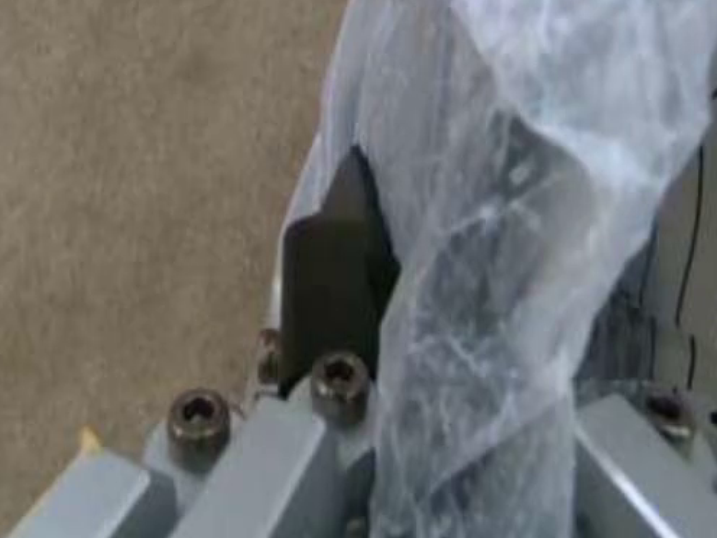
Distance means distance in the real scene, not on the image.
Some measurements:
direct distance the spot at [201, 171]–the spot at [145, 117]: 44 millimeters
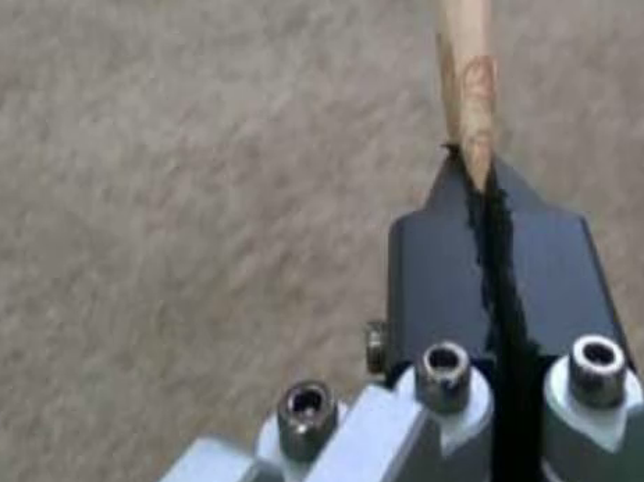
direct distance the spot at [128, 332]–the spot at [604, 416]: 179 millimeters
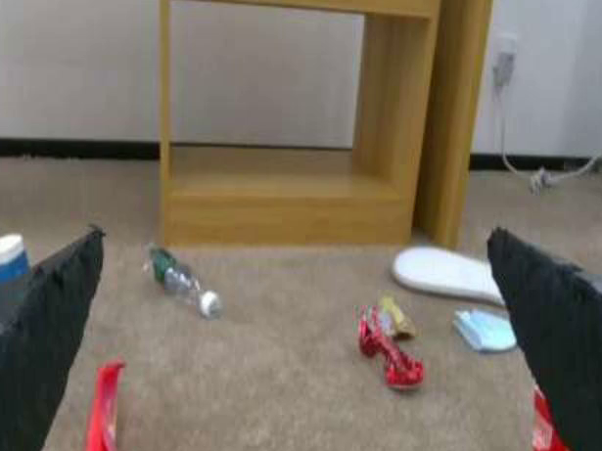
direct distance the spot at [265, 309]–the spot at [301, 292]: 97 millimeters
